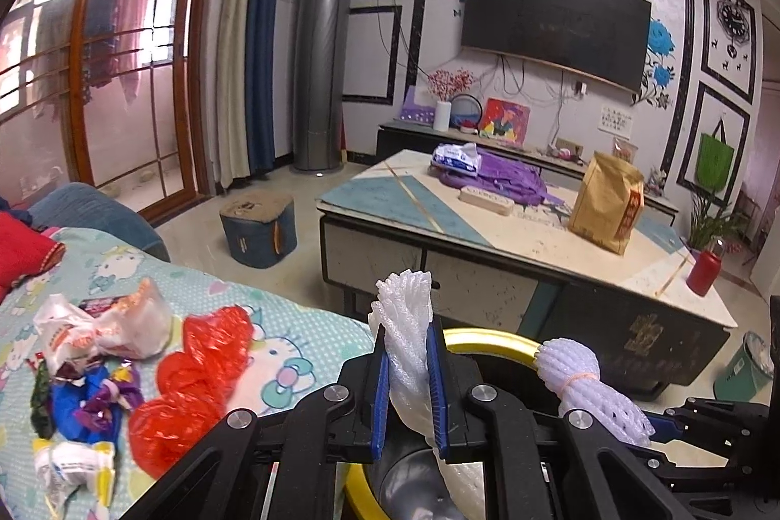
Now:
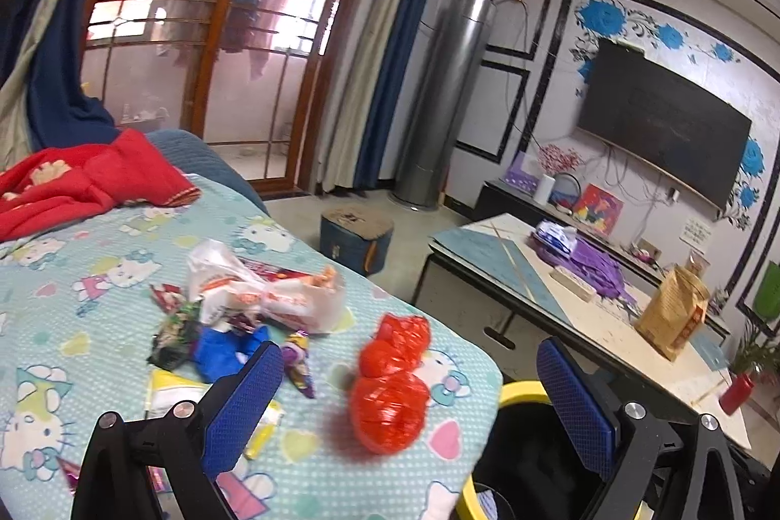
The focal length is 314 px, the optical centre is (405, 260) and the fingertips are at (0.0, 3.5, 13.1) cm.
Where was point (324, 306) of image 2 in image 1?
[130, 329]
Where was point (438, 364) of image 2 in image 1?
[272, 356]
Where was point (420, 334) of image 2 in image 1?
[226, 329]
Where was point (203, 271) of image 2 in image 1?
[45, 330]
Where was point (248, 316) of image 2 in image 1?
[80, 362]
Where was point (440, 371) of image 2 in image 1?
[273, 365]
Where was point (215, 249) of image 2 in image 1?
[57, 303]
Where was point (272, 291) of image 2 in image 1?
[98, 327]
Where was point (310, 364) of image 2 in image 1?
[143, 392]
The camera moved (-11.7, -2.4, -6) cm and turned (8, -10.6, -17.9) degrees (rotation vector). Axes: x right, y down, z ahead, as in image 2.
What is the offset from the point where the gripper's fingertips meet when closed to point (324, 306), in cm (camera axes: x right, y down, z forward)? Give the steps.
In image 1: (130, 329)
Lens distortion: too large to triangulate
Depth: about 25.9 cm
Right of the camera: about -7.0 cm
Down from the camera: about 3.9 cm
From the fingertips = (right, down, depth) - fingertips = (-7.0, 3.9, 25.9) - (0.0, 3.5, 13.1) = (-7.0, 0.4, 12.8) cm
Is that point where the fingertips would close? no
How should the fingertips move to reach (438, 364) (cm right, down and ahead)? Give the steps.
In image 1: (272, 356)
Lens distortion: too large to triangulate
Depth: about 28.4 cm
Right of the camera: about 3.1 cm
Down from the camera: about 9.8 cm
From the fingertips = (right, down, depth) - fingertips = (3.1, 9.8, 28.4) - (0.0, 3.5, 13.1) = (3.1, 6.3, 15.3) cm
Is that point where the fingertips would close? no
